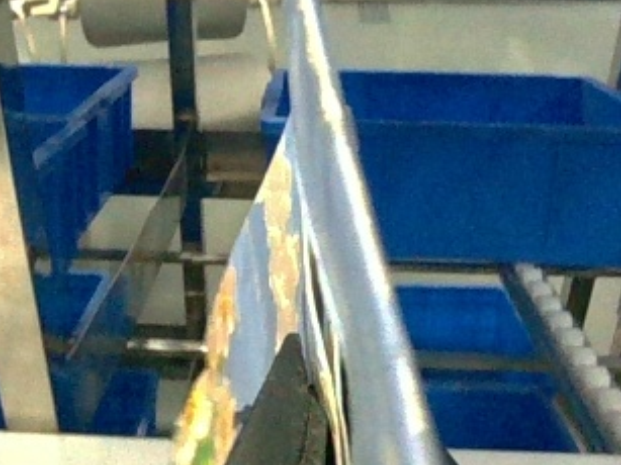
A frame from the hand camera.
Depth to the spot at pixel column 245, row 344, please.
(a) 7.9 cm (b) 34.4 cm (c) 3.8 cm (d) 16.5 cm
d
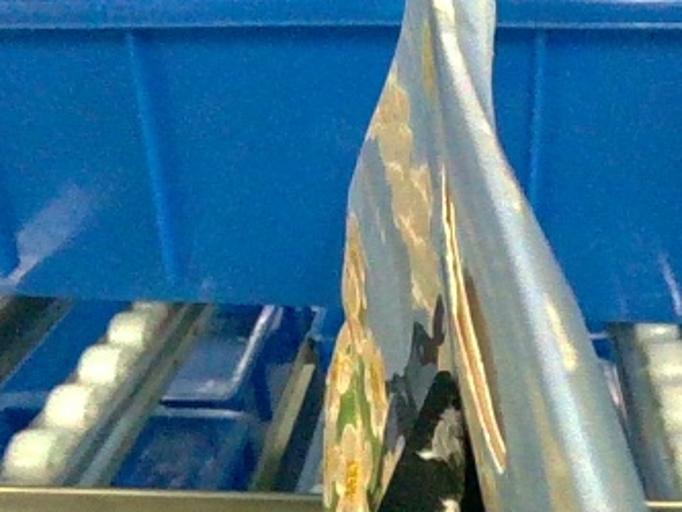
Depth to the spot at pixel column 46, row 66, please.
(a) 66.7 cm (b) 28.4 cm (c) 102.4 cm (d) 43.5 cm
d
